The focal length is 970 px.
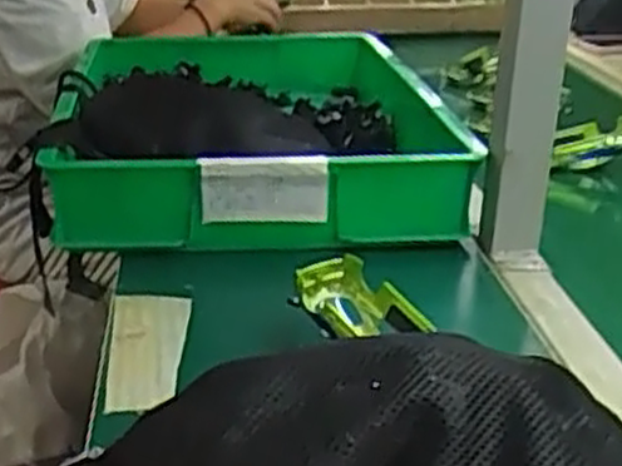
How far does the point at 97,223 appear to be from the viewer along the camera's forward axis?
770 mm

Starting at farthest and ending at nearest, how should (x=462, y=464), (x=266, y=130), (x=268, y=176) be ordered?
(x=266, y=130), (x=268, y=176), (x=462, y=464)

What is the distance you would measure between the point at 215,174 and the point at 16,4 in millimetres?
583

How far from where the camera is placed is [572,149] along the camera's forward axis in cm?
102.5

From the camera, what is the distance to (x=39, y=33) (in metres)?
1.195

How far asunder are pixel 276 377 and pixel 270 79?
78.1 cm

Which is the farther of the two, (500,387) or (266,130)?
(266,130)

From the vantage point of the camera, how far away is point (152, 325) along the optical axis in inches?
26.25

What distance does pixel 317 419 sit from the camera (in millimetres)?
422

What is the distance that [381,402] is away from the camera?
0.422m

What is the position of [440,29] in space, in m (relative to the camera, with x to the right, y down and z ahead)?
(0.220, -0.348, 1.700)

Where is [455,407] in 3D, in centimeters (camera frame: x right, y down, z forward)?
(6.4, 7.7, 42.9)

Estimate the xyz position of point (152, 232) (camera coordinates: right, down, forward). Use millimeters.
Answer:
(-129, -1, 780)

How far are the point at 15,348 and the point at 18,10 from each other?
1.528ft

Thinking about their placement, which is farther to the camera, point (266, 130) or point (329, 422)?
point (266, 130)

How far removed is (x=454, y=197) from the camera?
79.8 centimetres

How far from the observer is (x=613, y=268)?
1099 millimetres

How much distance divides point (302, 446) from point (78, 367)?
931 mm

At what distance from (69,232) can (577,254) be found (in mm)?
596

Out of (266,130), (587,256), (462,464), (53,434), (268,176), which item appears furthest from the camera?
(53,434)

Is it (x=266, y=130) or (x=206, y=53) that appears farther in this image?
(x=206, y=53)

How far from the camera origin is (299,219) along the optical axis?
0.784m

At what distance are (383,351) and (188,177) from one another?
1.166 feet
